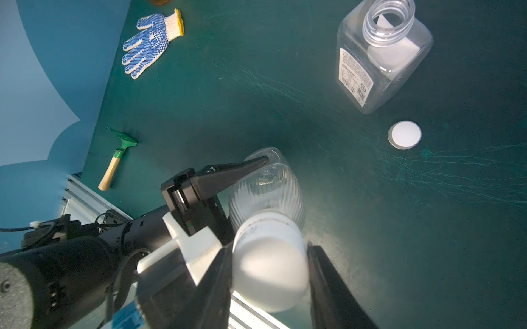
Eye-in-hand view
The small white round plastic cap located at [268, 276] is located 0.9 centimeters from the end effector's fingertips.
